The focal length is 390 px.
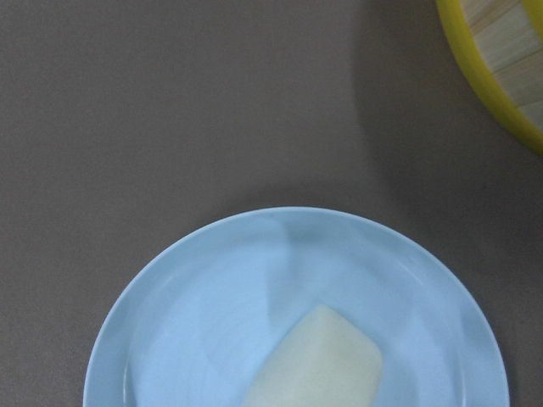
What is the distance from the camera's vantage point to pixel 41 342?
188 millimetres

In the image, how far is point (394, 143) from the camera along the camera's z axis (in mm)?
180

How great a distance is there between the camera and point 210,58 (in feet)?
0.590

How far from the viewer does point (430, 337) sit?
0.177 m

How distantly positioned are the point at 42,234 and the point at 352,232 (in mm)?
144

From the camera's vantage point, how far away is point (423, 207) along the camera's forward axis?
182mm

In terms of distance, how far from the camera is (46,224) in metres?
0.185

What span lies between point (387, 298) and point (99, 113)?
6.17 inches

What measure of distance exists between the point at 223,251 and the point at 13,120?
11.6 centimetres

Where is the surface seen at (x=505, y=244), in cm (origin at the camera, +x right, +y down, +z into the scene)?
(10.8, 1.8, 18.2)

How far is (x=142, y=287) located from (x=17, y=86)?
11.1cm

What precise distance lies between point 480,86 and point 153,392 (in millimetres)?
201

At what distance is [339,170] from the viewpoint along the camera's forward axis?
181 millimetres

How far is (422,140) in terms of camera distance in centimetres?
18.0

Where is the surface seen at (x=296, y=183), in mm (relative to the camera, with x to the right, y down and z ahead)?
(12, -10, 182)

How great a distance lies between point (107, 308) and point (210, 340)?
2.06 inches

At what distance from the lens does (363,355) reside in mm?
171

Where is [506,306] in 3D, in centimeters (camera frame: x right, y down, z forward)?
(10.9, 4.7, 18.3)
